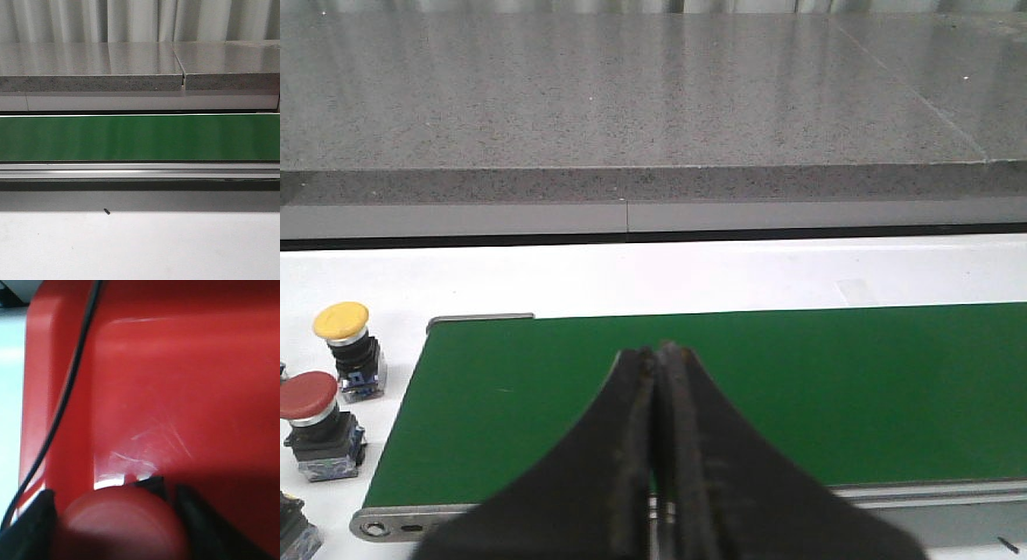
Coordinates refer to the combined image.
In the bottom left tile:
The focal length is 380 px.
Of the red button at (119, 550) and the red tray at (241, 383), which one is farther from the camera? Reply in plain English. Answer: Farther: the red tray
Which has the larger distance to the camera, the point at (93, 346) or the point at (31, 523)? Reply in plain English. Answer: The point at (93, 346) is farther.
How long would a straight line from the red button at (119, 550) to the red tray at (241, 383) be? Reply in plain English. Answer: Looks like 12 cm.
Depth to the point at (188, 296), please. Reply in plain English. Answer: I'd estimate 17 cm.
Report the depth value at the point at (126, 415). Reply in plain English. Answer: That's 19 cm.
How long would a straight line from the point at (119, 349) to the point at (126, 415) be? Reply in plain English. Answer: About 3 cm apart.
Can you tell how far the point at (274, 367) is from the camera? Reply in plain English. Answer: 18 cm from the camera.
